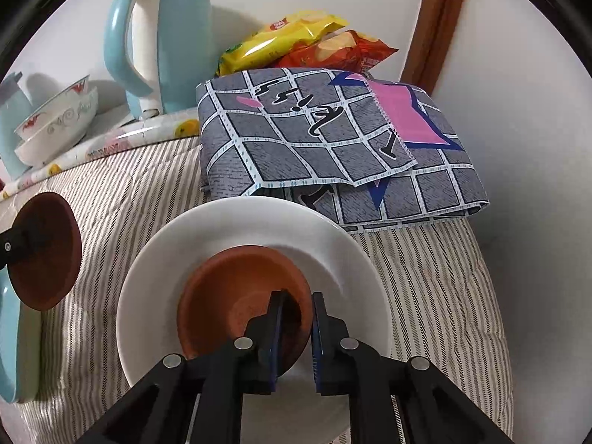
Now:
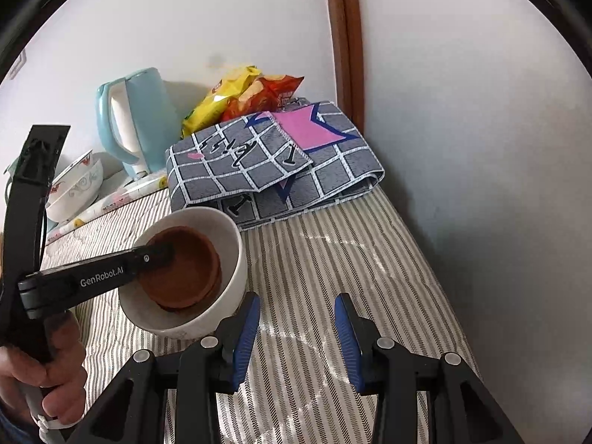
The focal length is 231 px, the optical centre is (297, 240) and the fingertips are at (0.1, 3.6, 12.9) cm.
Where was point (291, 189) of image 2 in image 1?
[386, 191]
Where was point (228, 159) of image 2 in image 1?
[301, 121]
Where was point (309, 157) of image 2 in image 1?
[412, 155]
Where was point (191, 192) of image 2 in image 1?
[261, 164]
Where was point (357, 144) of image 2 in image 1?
[464, 159]
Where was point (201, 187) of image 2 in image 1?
[277, 158]
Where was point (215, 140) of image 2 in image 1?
[282, 87]
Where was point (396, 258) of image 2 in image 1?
[483, 305]
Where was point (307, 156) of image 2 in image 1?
[410, 153]
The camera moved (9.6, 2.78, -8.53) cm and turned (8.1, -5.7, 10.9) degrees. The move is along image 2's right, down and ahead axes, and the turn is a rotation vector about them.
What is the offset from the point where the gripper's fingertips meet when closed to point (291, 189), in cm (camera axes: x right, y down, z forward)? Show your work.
Same point in image 1: (386, 191)
Lens distortion: small
With the camera's turn undone = (386, 191) rotated by (-8.1, 5.7, -10.9) degrees = (403, 205)
Shift in x = 403 - 291 = 112 px
Pixels from centre = 403 - 297 = 106 px
Depth = (focal length · move right - pixels from centre · move ahead) / shift = (231 · 9.6 - 106 · (-8.53)) / 112 = (2217.6 - (-904.18)) / 112 = 3121.78 / 112 = 27.9 cm
Right of the camera = (x - centre x) · depth / focal length = (291 - 297) · 27.9 / 231 = -0.7 cm
Down from the camera = (y - centre y) · depth / focal length = (189 - 240) · 27.9 / 231 = -6.2 cm
From the fingertips = (right, down, depth) - fingertips = (-0.7, -6.2, 27.9) - (0.1, 3.6, 12.9) = (-0.8, -9.8, 15.0) cm
Is that point where the fingertips would close? no
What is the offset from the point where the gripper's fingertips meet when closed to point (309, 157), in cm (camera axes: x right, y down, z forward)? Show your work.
Same point in image 1: (412, 155)
Lens distortion: too large to triangulate
Depth by eye ≈ 27.4 cm
Right of the camera ≈ 1.6 cm
Down from the camera ≈ -10.3 cm
From the fingertips = (right, down, depth) - fingertips = (1.6, -10.3, 27.4) - (0.1, 3.6, 12.9) = (1.5, -13.9, 14.5) cm
Is that point where the fingertips would close? no
